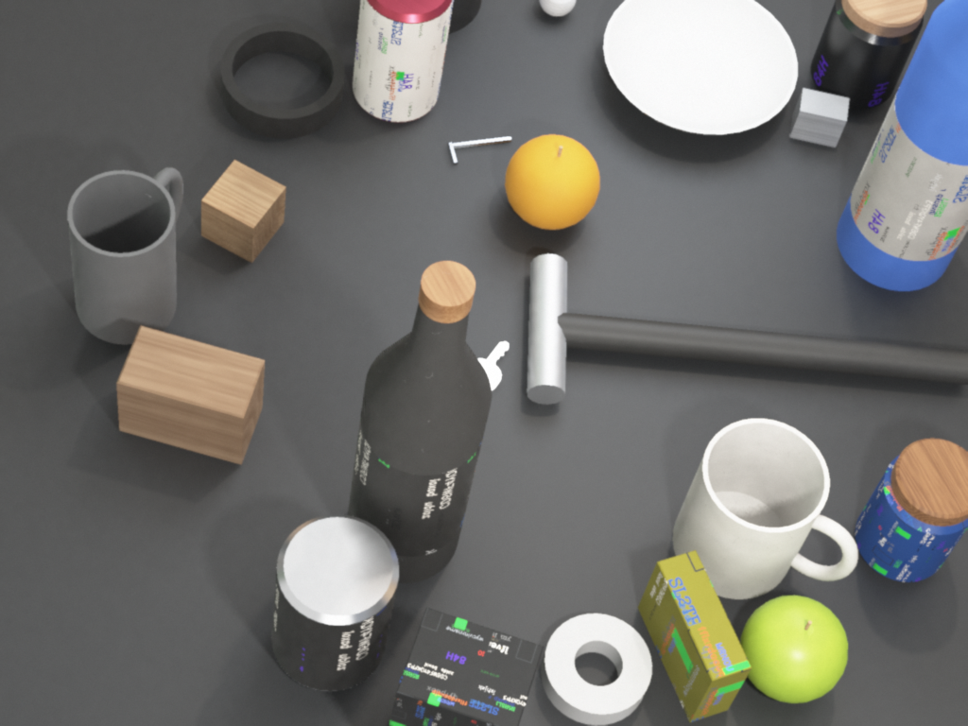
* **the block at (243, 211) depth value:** 1.46 m
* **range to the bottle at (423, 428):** 1.21 m
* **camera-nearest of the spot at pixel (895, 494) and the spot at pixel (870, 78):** The spot at pixel (895, 494)
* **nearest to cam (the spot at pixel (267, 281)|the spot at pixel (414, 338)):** The spot at pixel (414, 338)
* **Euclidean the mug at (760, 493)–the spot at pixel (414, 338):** 0.36 m
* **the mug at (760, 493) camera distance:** 1.42 m
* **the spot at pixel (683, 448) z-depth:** 1.45 m
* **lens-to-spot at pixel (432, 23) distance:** 1.48 m
